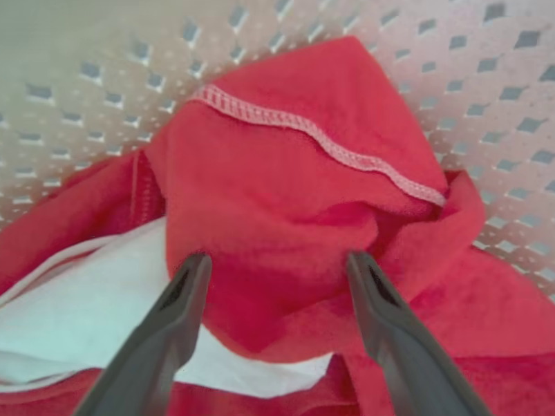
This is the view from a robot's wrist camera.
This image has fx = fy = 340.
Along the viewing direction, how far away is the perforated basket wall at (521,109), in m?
0.110 metres
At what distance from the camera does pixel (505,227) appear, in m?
0.138 metres
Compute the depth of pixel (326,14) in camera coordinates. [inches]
4.2 inches
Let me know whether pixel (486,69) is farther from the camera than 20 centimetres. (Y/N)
N
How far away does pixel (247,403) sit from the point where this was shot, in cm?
13.2 centimetres
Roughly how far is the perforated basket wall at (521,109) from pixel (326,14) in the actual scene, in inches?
2.7 inches
